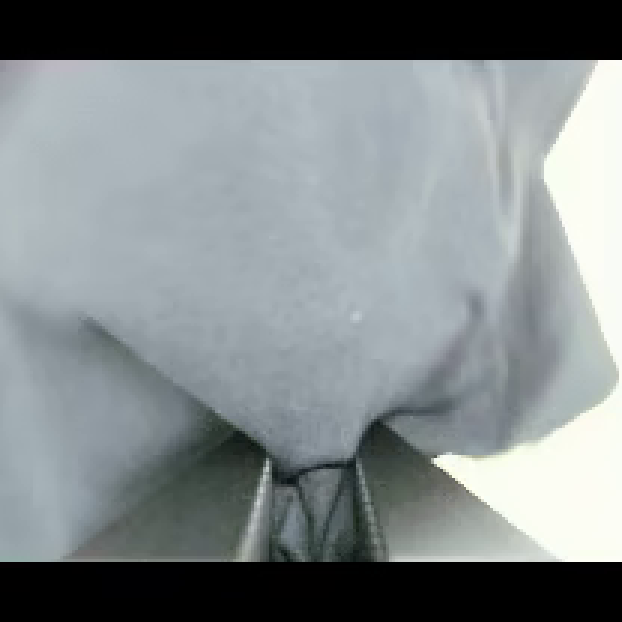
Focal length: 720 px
straight-line distance the point at (608, 228) to the point at (596, 165) (mm) ... 28
depth of the point at (590, 243) (mm) ... 316
real distance the point at (620, 336) to the point at (590, 243) (mm) ... 42
